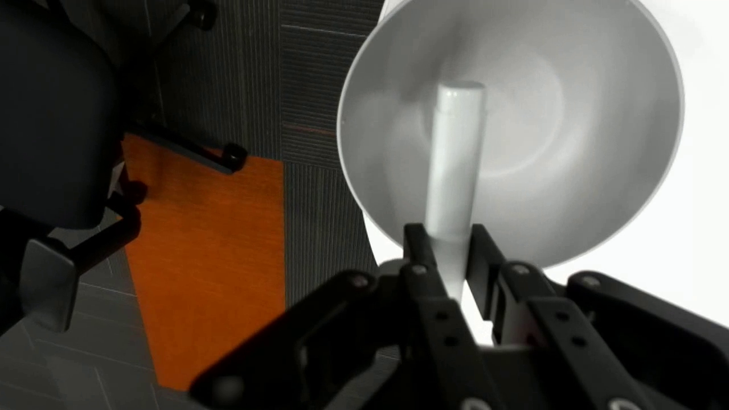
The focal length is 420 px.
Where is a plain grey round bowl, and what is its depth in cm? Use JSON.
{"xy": [598, 188], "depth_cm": 24.5}
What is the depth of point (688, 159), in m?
0.258
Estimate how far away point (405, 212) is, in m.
0.271
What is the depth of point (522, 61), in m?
0.243
